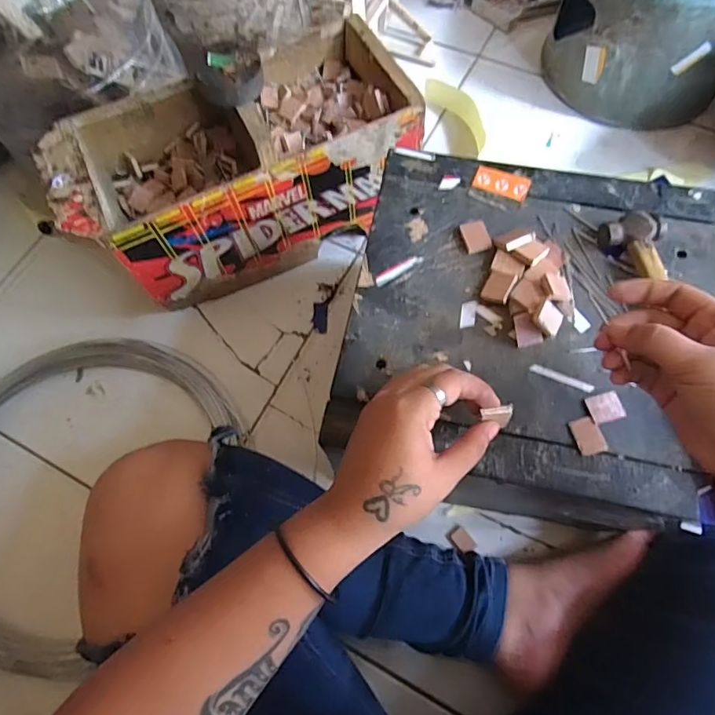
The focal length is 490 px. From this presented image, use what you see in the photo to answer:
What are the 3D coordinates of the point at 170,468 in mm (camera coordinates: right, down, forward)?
(-154, 92, 406)

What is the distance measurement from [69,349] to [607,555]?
0.620m

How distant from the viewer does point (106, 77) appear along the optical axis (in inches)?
20.96

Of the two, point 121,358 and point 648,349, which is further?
point 121,358

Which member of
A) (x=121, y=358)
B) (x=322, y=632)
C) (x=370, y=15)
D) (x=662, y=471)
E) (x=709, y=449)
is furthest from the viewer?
(x=370, y=15)

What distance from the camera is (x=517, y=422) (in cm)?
34.8

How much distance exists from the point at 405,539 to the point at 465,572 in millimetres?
61

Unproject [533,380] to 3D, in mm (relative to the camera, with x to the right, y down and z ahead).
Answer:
(128, 17, 361)

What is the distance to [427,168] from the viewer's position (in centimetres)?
43.3

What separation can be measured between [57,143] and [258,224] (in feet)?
0.700

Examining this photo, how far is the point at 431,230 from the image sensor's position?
16.08 inches

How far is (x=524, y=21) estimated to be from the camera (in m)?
0.785

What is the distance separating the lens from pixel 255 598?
26.9 cm

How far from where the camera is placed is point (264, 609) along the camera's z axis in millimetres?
268

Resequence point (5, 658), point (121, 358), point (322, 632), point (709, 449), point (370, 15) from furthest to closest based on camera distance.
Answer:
point (370, 15)
point (121, 358)
point (5, 658)
point (322, 632)
point (709, 449)

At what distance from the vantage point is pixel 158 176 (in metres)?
0.581

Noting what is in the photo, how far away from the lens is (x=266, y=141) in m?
0.457

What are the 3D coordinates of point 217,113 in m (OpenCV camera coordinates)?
(-0.166, -0.289, 0.584)

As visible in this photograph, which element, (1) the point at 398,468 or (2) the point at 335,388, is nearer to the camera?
(1) the point at 398,468

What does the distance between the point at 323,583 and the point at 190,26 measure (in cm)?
68.9

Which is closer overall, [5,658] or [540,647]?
[540,647]

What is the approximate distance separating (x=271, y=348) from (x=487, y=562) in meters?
0.333

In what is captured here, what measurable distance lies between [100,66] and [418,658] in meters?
0.682
